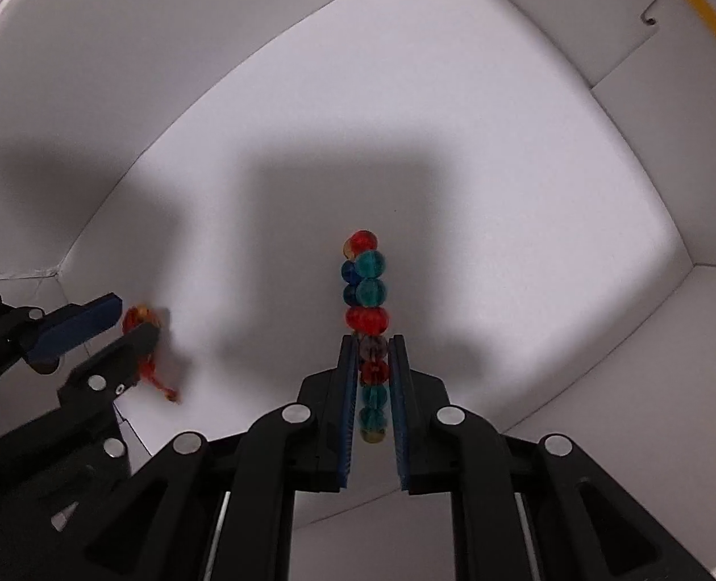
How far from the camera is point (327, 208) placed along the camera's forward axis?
0.470ft

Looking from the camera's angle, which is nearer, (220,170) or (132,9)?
(132,9)

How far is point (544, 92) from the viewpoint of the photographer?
0.12 metres

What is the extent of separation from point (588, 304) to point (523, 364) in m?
0.04

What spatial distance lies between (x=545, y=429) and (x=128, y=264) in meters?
0.22

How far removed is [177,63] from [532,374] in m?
0.21

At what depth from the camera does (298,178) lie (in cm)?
14.4

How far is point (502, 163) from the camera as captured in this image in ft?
0.43

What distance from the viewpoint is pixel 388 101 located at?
5.29 inches

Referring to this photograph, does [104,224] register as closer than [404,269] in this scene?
No

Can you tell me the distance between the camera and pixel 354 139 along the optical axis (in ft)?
0.46

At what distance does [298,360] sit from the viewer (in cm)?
15.2

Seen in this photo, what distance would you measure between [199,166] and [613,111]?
20.0 centimetres

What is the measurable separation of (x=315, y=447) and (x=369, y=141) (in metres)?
0.12

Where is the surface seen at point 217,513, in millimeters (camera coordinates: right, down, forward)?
(-31, 50, 61)

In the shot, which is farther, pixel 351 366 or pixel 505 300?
pixel 505 300

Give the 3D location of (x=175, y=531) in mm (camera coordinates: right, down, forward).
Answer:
(-31, 42, 43)

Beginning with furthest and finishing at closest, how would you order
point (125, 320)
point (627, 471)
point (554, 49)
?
point (125, 320) → point (554, 49) → point (627, 471)

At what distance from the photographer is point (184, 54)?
11.5 centimetres

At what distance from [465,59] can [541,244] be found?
0.09 metres

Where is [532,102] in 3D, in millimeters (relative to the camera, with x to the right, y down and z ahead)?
(77, -82, 124)

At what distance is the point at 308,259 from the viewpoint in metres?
0.15

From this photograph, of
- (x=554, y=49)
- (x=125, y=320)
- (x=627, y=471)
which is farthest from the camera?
(x=125, y=320)
